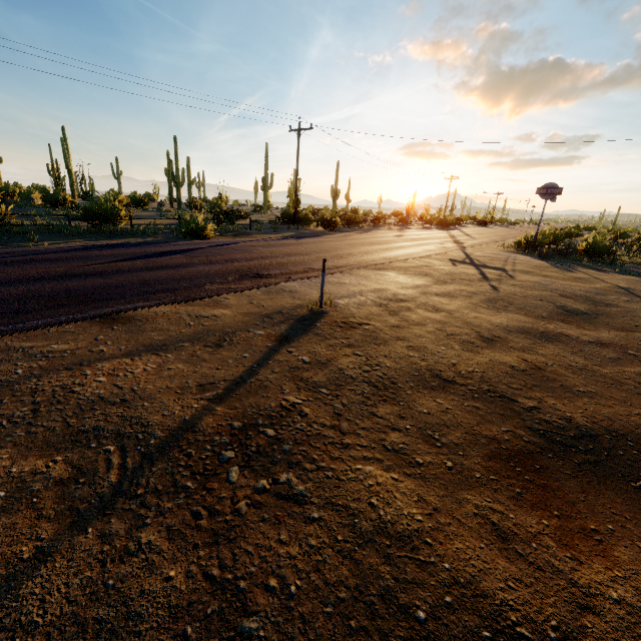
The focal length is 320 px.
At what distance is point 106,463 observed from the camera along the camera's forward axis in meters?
2.78

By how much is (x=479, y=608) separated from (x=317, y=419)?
1.99 metres

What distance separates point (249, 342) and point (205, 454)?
8.11 feet

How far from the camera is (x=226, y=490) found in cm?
264

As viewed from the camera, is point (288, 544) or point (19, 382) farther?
point (19, 382)

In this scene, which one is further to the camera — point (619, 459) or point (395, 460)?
point (619, 459)

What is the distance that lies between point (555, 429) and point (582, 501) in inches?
42.4

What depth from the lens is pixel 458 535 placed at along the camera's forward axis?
249cm

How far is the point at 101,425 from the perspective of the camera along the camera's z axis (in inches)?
125

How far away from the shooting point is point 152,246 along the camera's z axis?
1305 cm

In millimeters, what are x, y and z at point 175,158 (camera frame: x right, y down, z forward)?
(-16341, -18263, 36188)

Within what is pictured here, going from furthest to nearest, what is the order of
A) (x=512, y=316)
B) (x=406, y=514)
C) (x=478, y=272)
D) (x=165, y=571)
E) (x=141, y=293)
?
1. (x=478, y=272)
2. (x=512, y=316)
3. (x=141, y=293)
4. (x=406, y=514)
5. (x=165, y=571)

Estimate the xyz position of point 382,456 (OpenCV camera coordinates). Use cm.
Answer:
(61, 135, 320)

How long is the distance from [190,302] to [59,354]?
275cm

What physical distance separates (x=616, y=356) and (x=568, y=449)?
4375mm

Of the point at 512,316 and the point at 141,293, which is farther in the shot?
the point at 512,316

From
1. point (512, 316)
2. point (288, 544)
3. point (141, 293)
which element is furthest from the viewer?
point (512, 316)

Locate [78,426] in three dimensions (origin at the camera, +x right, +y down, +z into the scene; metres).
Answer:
(-2.37, 1.03, 3.14)

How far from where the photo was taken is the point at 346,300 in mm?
7832

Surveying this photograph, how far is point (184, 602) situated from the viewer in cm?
189

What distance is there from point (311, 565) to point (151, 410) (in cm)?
228

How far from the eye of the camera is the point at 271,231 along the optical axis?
2328cm

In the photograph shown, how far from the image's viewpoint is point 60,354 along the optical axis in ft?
14.3
